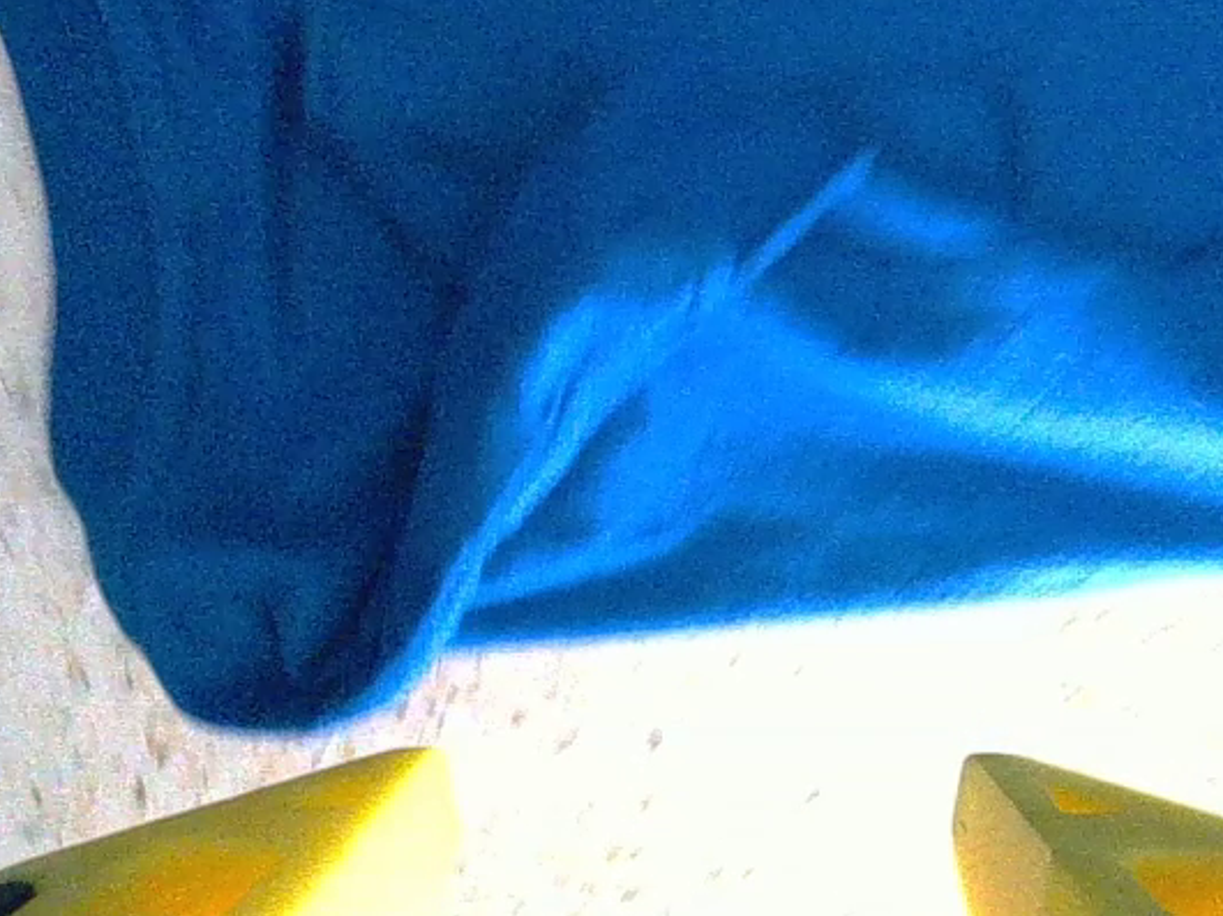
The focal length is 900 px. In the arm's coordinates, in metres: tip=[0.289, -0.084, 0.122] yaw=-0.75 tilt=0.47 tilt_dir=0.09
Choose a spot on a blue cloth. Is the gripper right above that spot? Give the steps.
Blue cloth: pixel (753, 374)
Spot straight below the gripper: (550, 573)
Gap right in the image ≈ 0.044 m
Gap up in the image ≈ 0.041 m
Image right, in the arm's axes = (cos(yaw), sin(yaw)) = (cos(-0.75), sin(-0.75)) = (0.732, -0.682)
Image up, in the arm's axes = (-sin(yaw), cos(yaw)) = (0.682, 0.732)
Move = gap right × image right + gap up × image up = 0.044 × (0.732, -0.682) + 0.041 × (0.682, 0.732) = (0.060, 0.000) m
Target = tip + move = (0.289, -0.084) + (0.060, 0.000) = (0.349, -0.084) m
Distance to move = √(0.060² + 0.000²) = 0.060 m
Lined up (within 0.02 m)? 0.060 ≥ 0.02, so no
